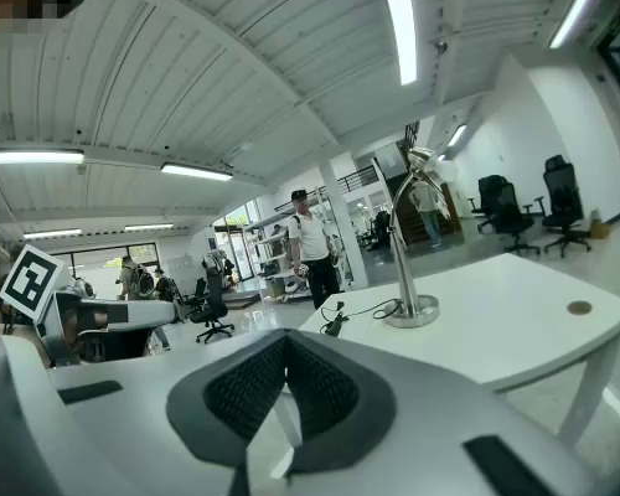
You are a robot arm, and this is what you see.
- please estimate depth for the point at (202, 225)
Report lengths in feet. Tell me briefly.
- Somewhere near 15.2ft.
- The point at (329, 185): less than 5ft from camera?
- no
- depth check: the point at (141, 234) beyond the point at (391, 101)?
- yes
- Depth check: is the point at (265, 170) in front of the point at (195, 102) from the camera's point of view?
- no
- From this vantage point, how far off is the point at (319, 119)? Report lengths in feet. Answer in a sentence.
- The depth is 8.0ft.
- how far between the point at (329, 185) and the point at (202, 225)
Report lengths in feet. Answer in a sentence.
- My estimate is 11.7ft.
